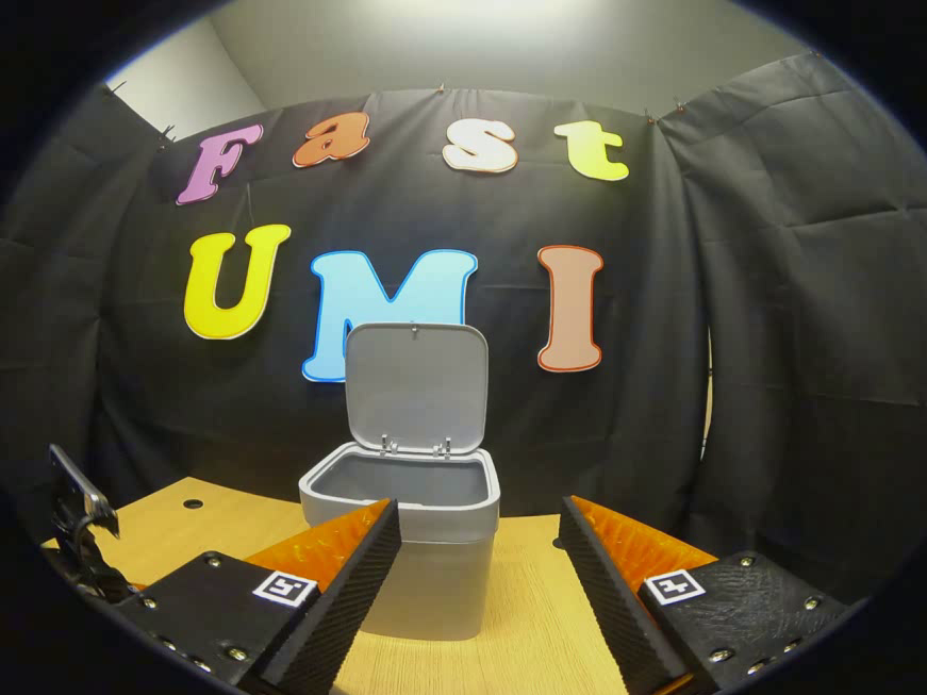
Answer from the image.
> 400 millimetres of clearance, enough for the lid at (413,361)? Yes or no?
Yes.
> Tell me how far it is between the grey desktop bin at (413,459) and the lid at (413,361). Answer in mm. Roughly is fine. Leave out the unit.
148
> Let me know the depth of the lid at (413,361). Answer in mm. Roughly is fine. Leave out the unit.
425
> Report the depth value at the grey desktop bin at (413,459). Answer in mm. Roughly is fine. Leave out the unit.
428
